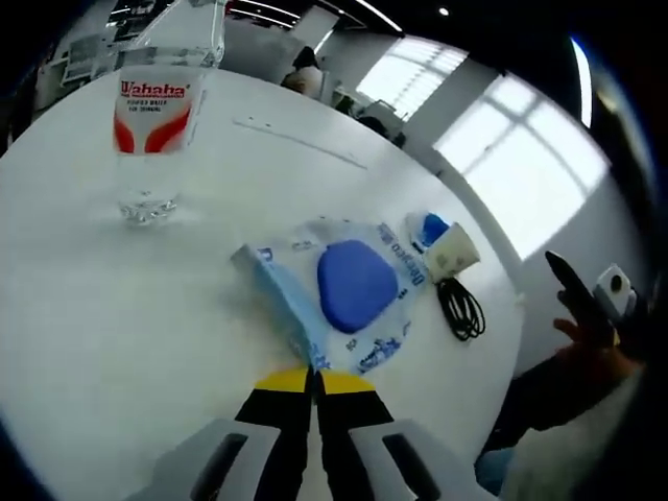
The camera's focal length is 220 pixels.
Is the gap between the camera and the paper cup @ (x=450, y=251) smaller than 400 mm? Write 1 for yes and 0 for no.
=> 1
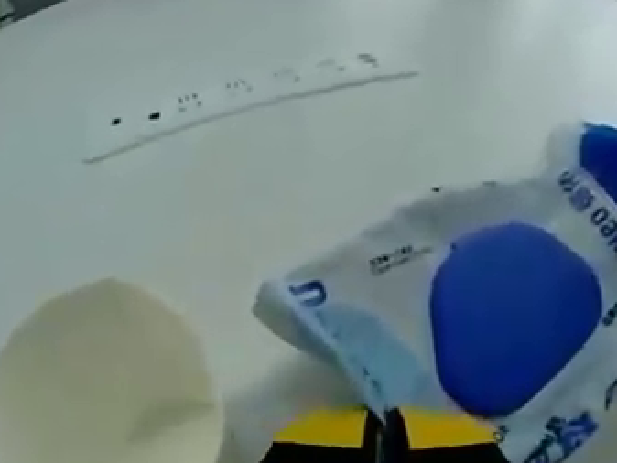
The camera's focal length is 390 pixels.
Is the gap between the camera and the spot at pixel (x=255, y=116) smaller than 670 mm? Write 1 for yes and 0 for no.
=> 1
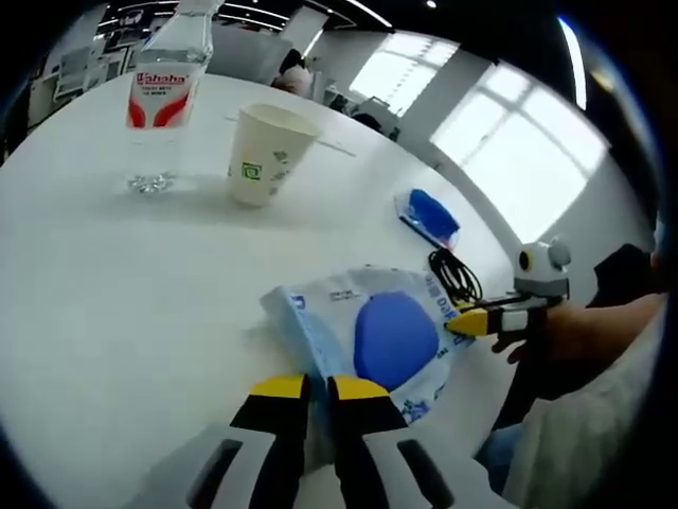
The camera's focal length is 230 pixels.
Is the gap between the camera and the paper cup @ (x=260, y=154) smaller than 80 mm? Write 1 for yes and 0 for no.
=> 0
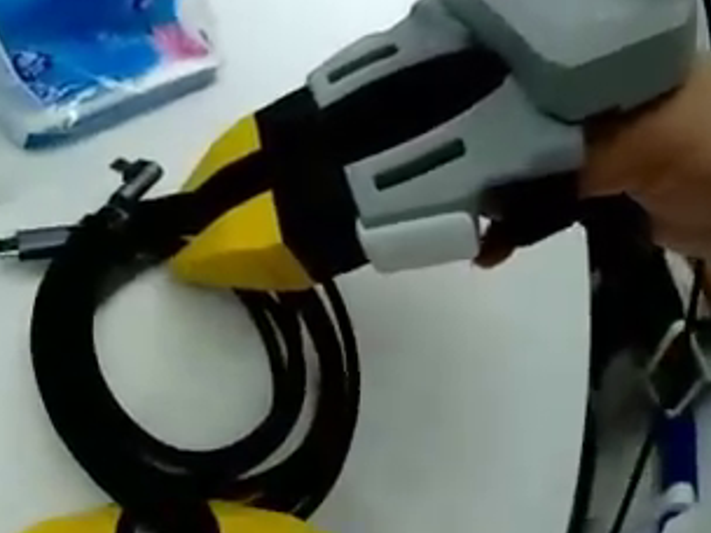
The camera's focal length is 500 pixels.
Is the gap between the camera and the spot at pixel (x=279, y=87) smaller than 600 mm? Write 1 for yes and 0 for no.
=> 1
